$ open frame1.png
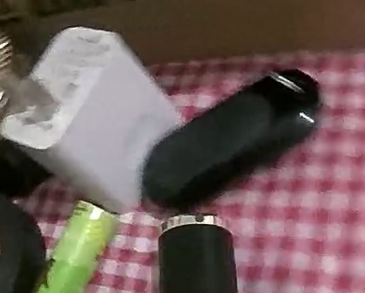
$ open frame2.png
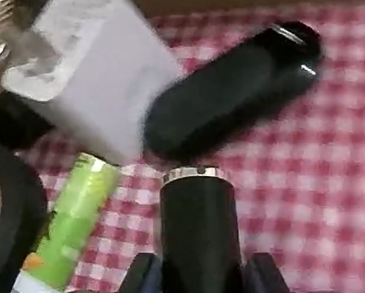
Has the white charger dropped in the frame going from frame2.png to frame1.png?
yes
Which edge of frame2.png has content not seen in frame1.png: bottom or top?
bottom
